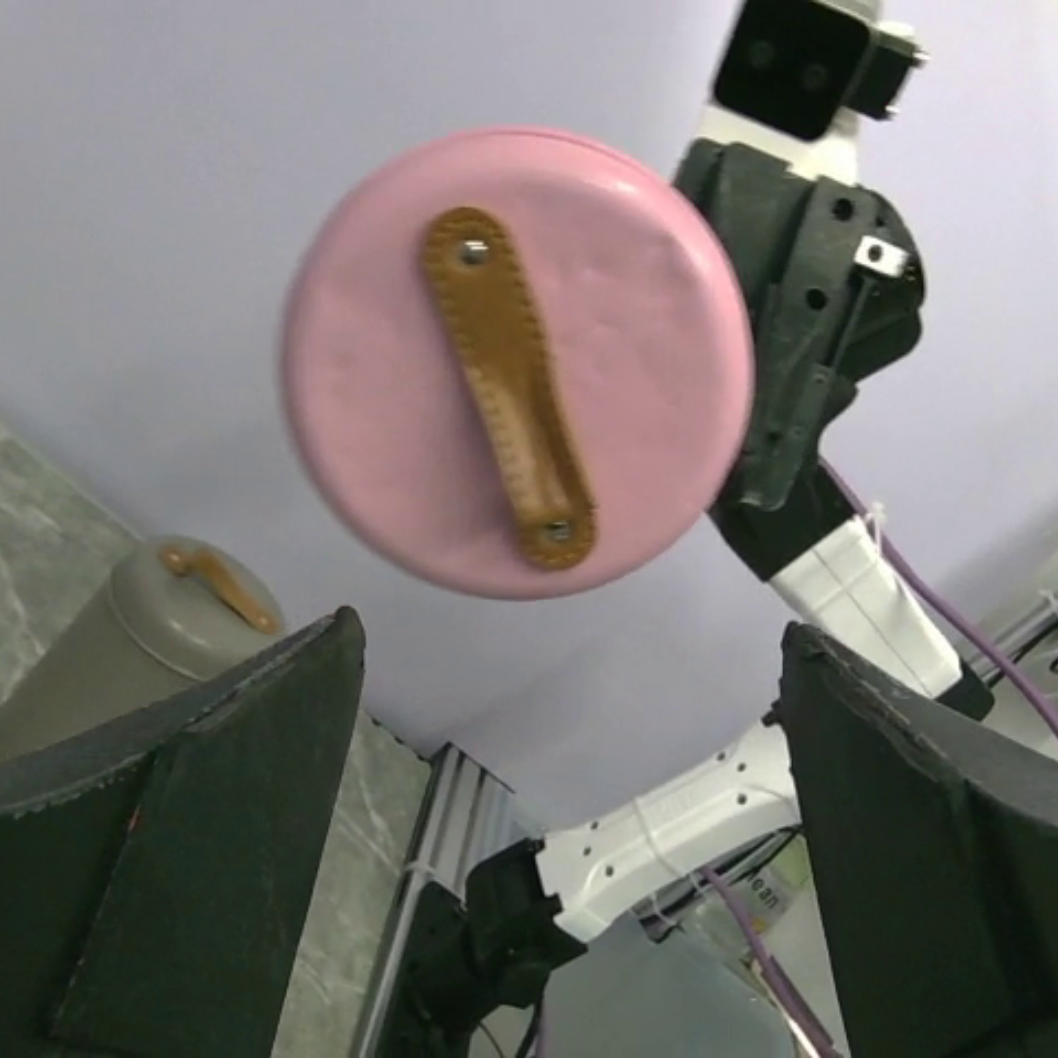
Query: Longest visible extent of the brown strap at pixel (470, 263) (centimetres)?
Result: Around 8.0 cm.
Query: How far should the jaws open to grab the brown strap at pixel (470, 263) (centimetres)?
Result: Around 1.7 cm.
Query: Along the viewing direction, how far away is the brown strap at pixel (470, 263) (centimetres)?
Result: Around 17.5 cm.
